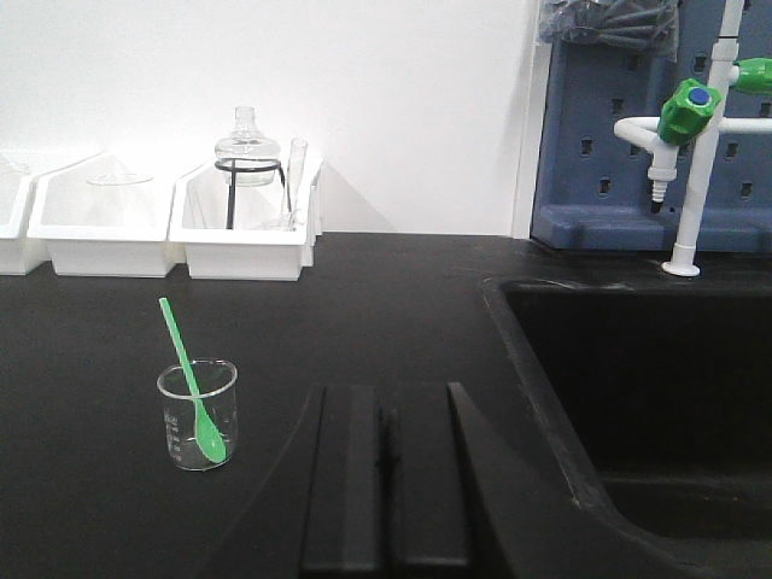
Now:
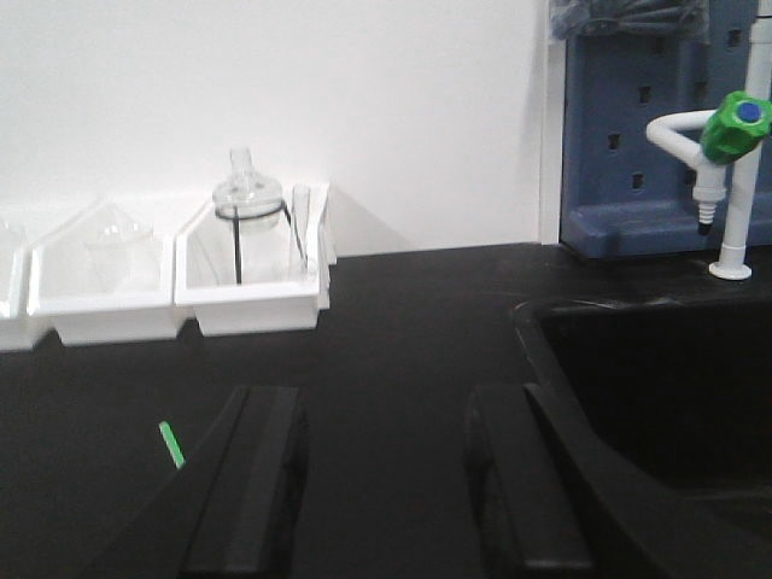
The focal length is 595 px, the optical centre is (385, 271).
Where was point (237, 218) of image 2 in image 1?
[234, 170]
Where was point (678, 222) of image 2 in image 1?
[638, 224]
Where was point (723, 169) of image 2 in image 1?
[675, 151]
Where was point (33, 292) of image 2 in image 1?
[33, 218]
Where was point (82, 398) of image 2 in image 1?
[71, 313]
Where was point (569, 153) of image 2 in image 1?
[546, 153]
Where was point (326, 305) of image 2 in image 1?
[309, 264]
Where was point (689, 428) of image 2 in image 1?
[634, 410]
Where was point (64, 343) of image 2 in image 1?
[57, 272]
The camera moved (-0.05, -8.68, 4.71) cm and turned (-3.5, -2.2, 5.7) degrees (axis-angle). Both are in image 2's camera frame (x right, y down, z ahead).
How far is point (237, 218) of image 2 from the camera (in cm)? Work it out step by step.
In image 1: (234, 170)
Lens distortion: small
With the camera's turn undone = (234, 170) rotated by (3.5, 2.2, -5.7) degrees = (245, 148)
Parallax in y = 148 − 218 = -70 px
Pixels from centre = 148 − 271 = -123 px
Depth = (focal length × move down − pixels from centre × move ahead) ÷ parallax = (595 × (-8.68) − (-123) × 4.71) ÷ (-70) = (-5164.6 − (-579.33)) ÷ (-70) = -4585.27 ÷ (-70) = 65.5 cm
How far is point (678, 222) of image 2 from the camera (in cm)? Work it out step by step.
In image 1: (638, 224)
Lens distortion: small
With the camera's turn undone = (638, 224) rotated by (3.5, 2.2, -5.7) degrees = (660, 159)
Parallax in y = 159 − 222 = -63 px
Pixels from centre = 159 − 271 = -112 px
Depth = (focal length × move down − pixels from centre × move ahead) ÷ parallax = (595 × (-8.68) − (-112) × 4.71) ÷ (-63) = (-5164.6 − (-527.52)) ÷ (-63) = -4637.08 ÷ (-63) = 73.6 cm
